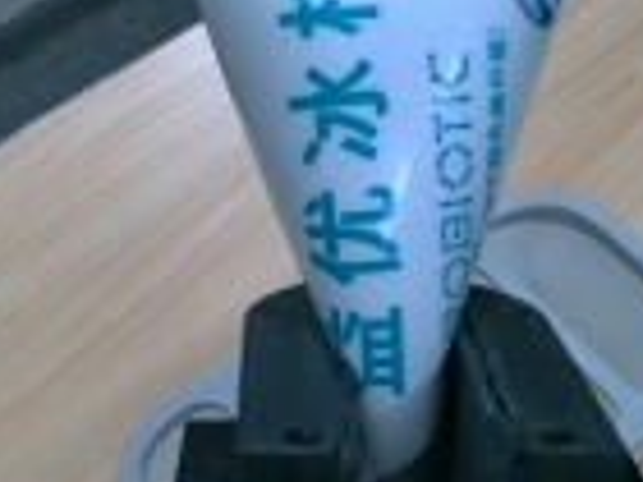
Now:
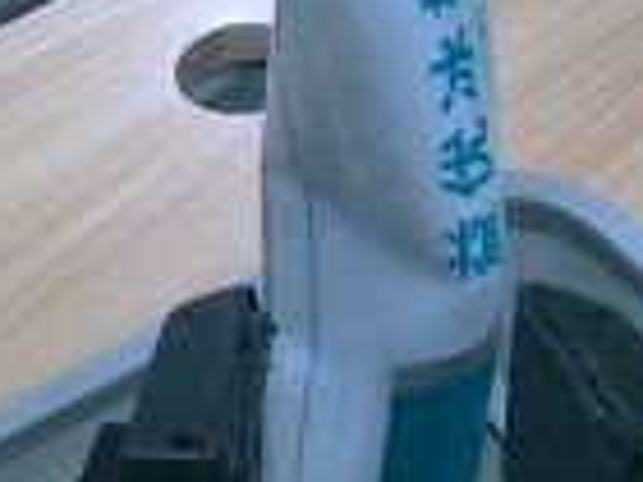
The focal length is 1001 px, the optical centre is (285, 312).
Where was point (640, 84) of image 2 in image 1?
[614, 101]
